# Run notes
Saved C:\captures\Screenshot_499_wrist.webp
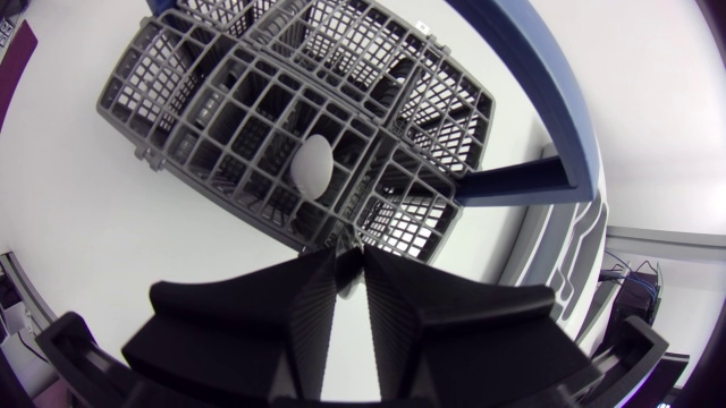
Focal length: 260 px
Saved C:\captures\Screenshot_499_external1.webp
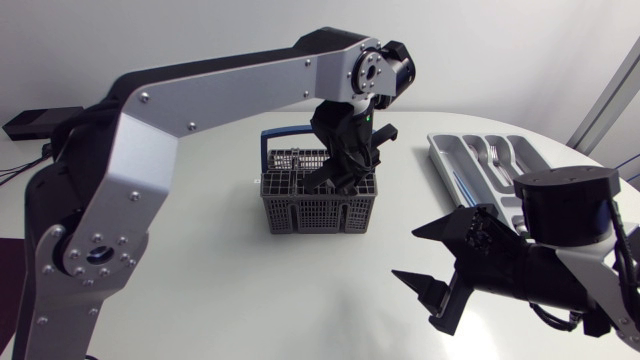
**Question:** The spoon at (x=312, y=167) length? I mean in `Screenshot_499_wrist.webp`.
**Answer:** 2.4 cm

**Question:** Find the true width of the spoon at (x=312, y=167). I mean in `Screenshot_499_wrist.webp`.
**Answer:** 1.7 cm

